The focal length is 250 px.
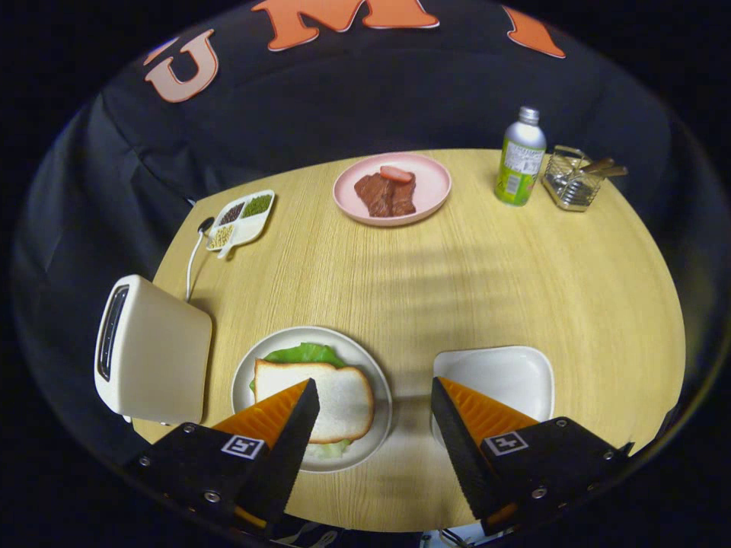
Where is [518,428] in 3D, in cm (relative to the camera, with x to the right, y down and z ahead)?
(6.4, 7.5, 7.1)

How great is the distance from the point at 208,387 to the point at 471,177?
62.8cm

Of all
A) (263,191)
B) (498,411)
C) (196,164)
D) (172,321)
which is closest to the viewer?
(498,411)

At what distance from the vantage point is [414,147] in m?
0.547

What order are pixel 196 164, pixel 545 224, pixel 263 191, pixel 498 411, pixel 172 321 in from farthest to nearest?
1. pixel 196 164
2. pixel 263 191
3. pixel 545 224
4. pixel 172 321
5. pixel 498 411

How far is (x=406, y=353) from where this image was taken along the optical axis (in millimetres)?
271

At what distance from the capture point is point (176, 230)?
31.47 inches

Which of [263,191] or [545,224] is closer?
[545,224]

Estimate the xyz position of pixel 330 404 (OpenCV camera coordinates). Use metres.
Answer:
(-0.038, 0.154, 0.223)

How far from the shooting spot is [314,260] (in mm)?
378

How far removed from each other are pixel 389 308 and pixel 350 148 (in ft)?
1.716

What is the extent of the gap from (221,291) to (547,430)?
18.29 inches

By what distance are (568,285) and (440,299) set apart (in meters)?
0.193

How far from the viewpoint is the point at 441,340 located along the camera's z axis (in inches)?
10.65

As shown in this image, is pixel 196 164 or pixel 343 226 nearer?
pixel 343 226

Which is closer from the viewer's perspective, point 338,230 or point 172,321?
point 172,321

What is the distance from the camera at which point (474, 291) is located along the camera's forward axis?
29.5cm

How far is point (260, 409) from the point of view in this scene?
0.102 meters

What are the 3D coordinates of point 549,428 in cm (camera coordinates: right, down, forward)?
(7.2, 6.8, 5.8)

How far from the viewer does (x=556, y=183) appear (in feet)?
1.047

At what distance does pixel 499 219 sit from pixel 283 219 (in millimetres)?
389

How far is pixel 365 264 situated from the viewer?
13.97 inches

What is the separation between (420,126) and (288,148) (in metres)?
0.378
